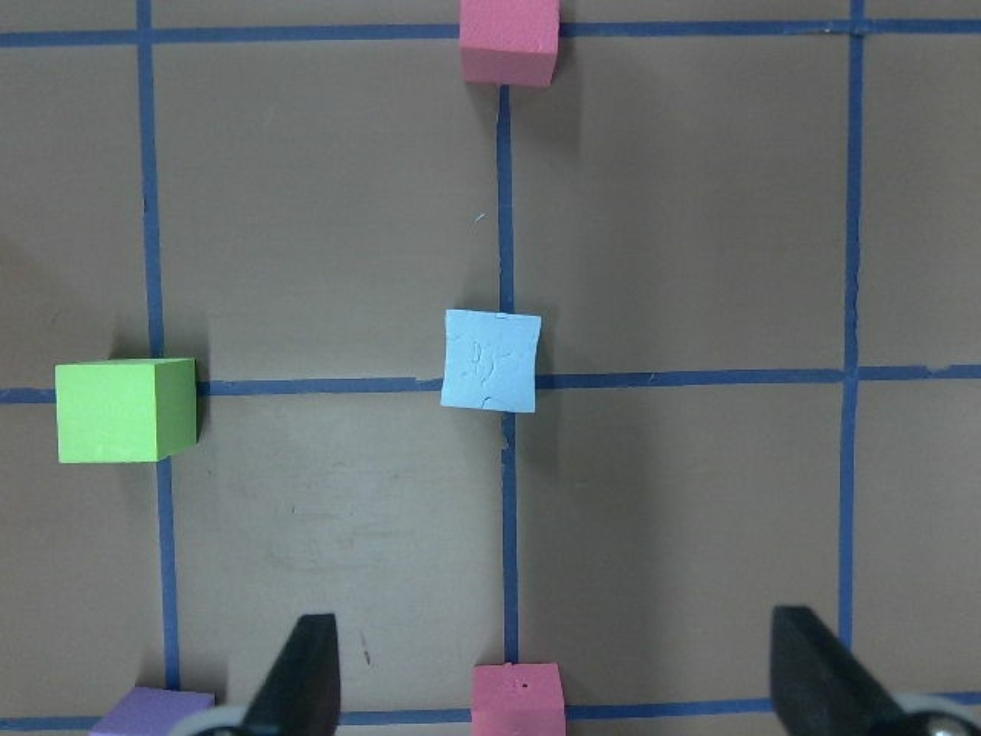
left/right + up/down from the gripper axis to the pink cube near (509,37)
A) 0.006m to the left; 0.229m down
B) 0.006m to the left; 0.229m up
B)
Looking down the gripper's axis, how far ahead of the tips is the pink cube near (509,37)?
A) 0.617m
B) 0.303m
B)
